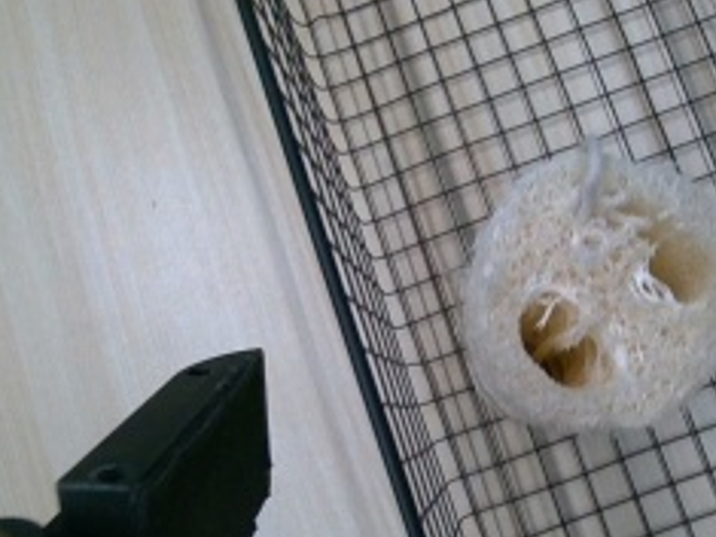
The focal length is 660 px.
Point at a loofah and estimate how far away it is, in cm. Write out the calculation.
Position in the image: (601, 282)
Endpoints: (563, 429), (637, 165)
Apparent size = sqrt((637 - 563)**2 + (429 - 165)**2) = 274 px
Physical size ~ 5.9 cm
Depth = focal length * physical size / apparent size = 660 * 5.9 / 274 = 14.2 cm
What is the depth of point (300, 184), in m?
0.151
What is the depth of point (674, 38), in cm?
23.0
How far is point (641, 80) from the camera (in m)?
0.229
